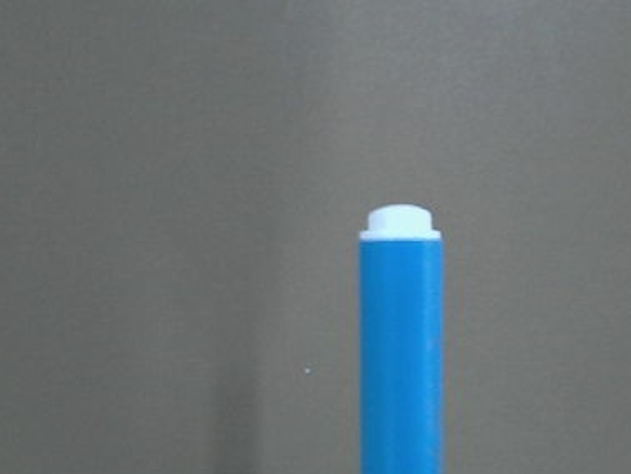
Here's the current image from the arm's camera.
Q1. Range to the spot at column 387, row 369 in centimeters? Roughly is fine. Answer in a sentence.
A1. Its depth is about 14 cm.

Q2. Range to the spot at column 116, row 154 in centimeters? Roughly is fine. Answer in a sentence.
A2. Its depth is about 28 cm.

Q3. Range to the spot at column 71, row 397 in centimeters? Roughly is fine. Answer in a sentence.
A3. Its depth is about 27 cm.

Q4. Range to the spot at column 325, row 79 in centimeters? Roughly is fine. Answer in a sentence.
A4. Its depth is about 28 cm.

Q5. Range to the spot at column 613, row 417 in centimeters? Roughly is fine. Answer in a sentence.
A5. Its depth is about 28 cm.

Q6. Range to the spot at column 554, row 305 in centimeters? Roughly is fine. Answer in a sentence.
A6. Its depth is about 28 cm.

